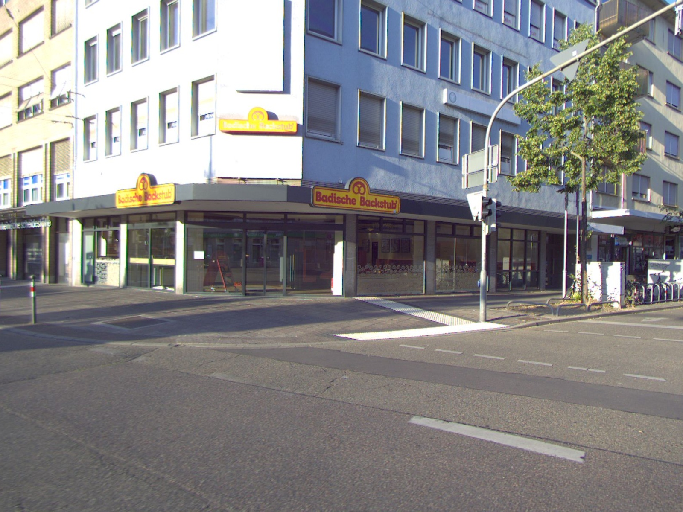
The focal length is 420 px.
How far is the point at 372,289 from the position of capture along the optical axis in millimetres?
14590

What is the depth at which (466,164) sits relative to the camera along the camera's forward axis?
11.4 m

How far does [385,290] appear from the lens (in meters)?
14.8

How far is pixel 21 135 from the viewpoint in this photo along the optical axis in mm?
21512

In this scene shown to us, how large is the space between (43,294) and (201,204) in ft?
24.8

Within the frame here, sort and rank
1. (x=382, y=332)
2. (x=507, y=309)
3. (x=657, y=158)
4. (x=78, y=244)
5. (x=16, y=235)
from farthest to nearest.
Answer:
(x=657, y=158) > (x=16, y=235) > (x=78, y=244) > (x=507, y=309) > (x=382, y=332)

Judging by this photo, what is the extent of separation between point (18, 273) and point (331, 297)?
18552 millimetres

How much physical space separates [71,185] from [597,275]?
2101 centimetres

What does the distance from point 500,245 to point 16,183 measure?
81.3 feet

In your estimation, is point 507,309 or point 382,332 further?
point 507,309

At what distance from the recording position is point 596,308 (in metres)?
12.6

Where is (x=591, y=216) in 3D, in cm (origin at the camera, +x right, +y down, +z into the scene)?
(1334, -203, 2179)

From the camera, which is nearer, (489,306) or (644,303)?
(489,306)

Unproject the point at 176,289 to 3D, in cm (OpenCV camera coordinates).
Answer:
(-542, 106, 1411)

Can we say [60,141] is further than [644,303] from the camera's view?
Yes

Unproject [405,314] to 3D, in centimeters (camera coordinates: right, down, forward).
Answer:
(168, 147, 1083)

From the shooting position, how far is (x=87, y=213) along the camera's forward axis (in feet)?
52.2

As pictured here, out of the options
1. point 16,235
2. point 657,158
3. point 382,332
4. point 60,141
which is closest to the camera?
point 382,332

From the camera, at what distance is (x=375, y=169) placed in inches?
567

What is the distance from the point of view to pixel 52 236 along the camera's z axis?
20.2 m

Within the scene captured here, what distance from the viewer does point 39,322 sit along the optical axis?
968 centimetres

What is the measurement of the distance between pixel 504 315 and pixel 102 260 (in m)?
15.2

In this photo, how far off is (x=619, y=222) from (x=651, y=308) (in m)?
12.4
